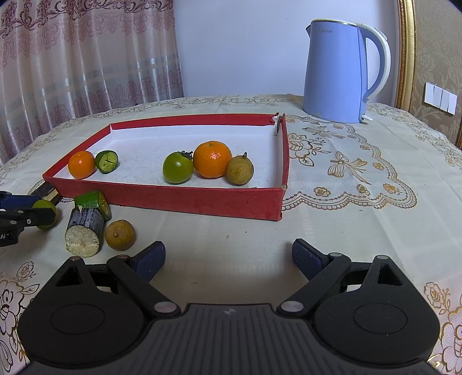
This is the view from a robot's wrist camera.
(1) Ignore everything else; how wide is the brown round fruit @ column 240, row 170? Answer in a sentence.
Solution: Edge to edge, the brown round fruit @ column 240, row 170 spans 2.8 centimeters.
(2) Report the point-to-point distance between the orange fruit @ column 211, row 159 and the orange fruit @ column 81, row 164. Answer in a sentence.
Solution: The orange fruit @ column 211, row 159 and the orange fruit @ column 81, row 164 sit about 18.2 centimeters from each other.
